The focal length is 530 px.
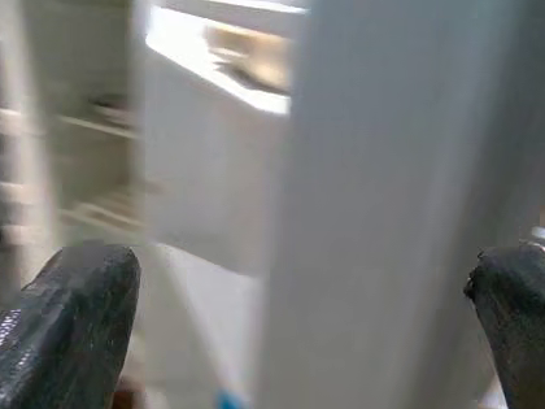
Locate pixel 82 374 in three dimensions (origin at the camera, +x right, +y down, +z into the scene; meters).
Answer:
(-0.027, 0.024, 0.072)

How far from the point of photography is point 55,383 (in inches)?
2.50

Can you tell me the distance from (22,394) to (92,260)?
0.030 meters

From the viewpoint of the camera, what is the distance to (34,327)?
6.5cm

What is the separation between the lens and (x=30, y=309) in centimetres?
6.9

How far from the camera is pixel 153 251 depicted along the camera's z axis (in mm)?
606

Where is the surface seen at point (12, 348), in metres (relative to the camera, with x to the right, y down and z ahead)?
(-0.032, 0.018, 0.062)

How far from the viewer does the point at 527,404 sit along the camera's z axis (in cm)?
8.0

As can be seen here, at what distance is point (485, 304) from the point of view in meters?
0.095

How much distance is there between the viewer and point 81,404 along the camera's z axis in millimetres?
72

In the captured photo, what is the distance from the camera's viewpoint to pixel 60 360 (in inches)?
2.55

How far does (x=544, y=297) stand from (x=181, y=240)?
1.728 ft

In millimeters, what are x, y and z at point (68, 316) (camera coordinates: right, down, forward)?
(-27, 15, 68)

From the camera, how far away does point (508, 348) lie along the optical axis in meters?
0.086
